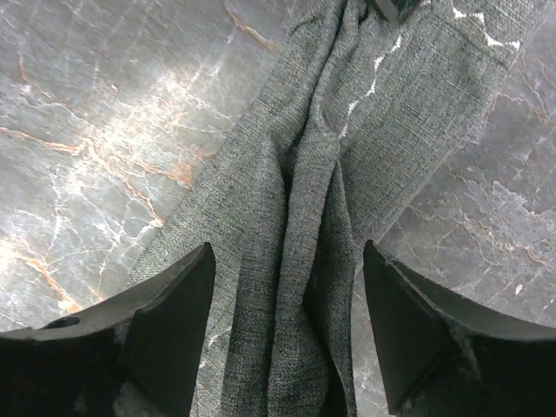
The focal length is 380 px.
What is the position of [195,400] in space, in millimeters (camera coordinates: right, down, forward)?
(-45, 105, 206)

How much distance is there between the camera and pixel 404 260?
0.188m

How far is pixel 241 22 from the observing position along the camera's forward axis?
0.541ft

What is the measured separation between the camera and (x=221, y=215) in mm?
176

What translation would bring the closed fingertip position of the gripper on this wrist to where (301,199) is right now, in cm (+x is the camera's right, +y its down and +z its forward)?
(0.5, -2.1, 0.5)

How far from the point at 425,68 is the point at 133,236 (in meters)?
0.155

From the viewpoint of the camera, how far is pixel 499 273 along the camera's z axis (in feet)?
0.621

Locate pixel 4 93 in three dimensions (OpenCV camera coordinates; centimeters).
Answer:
(-12.3, -5.2, 17.3)

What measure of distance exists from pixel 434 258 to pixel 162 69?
6.26 inches

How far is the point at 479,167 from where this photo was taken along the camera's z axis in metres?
0.177

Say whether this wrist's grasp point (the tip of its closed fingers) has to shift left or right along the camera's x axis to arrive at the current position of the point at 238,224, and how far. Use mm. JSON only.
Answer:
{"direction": "left", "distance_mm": 23}

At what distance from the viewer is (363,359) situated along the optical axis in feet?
0.658

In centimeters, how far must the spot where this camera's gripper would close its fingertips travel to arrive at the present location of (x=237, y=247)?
4.0

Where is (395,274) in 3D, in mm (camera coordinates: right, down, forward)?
(34, 19, 107)

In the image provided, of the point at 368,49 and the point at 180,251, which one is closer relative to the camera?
the point at 368,49

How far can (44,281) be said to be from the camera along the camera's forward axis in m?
0.192

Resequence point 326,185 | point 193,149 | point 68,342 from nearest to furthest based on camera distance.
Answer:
point 68,342 < point 326,185 < point 193,149

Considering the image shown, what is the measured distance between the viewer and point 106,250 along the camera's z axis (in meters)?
0.188

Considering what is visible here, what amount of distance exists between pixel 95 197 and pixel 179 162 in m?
0.044

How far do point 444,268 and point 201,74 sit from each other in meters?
0.152

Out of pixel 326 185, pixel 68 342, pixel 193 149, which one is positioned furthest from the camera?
pixel 193 149

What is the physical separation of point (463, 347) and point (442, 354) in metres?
0.010

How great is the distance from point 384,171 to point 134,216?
120 mm

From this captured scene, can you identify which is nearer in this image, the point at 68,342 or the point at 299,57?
the point at 68,342

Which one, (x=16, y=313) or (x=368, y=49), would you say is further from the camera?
(x=16, y=313)

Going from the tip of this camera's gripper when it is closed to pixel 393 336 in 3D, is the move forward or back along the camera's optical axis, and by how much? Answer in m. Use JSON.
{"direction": "back", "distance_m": 0.045}

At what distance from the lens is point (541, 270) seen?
18.9 cm
